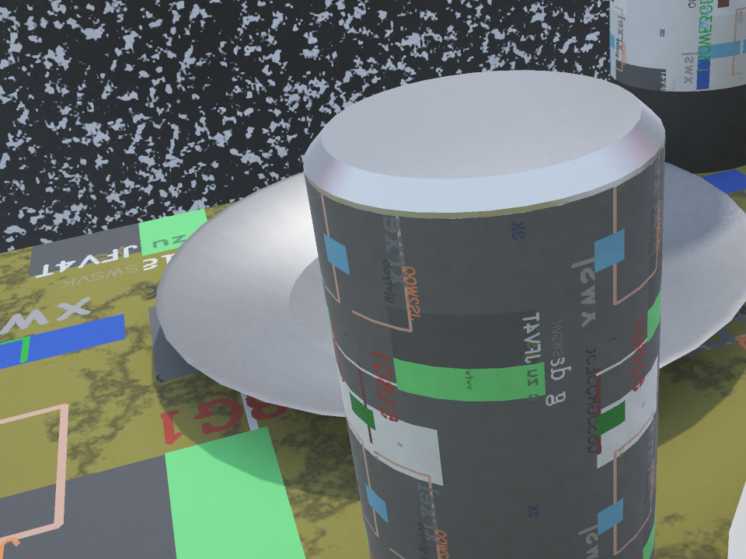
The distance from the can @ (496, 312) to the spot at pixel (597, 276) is 2 cm.
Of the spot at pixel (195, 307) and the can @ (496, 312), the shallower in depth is the can @ (496, 312).
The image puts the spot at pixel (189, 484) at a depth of 28 cm.
